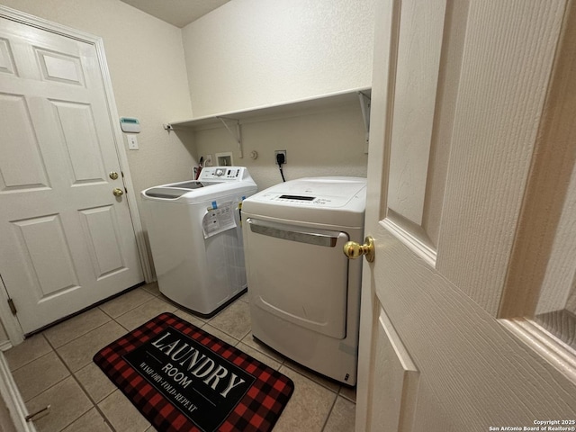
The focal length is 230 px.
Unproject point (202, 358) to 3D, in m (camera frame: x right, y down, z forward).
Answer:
(-0.52, 0.86, 1.36)

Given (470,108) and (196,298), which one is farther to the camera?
(196,298)

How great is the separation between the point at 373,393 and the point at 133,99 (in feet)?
8.26

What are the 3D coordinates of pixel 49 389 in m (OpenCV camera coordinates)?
(-1.28, 0.93, 1.22)

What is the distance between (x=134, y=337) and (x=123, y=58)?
215cm

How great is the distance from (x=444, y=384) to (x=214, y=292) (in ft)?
5.34

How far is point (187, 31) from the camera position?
7.03 ft

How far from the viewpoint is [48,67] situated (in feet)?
4.97

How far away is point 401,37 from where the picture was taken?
42 centimetres

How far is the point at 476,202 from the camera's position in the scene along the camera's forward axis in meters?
0.24

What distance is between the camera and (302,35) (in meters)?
1.59

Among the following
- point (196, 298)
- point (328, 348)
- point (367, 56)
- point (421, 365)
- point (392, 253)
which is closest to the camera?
point (421, 365)

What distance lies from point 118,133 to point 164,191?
2.26ft

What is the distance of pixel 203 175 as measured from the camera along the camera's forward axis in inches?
82.4

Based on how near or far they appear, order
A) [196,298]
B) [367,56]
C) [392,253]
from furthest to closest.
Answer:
[196,298], [367,56], [392,253]

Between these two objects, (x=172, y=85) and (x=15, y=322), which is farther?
(x=172, y=85)

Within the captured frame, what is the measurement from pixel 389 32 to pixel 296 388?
1.48 meters

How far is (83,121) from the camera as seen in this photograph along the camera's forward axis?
1685 mm

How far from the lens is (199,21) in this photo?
6.71ft

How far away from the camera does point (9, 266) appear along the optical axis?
4.80ft

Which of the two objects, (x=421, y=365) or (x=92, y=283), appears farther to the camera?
(x=92, y=283)

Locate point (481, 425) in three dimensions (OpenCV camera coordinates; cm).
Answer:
(21, 22, 24)

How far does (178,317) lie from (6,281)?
1.07 m
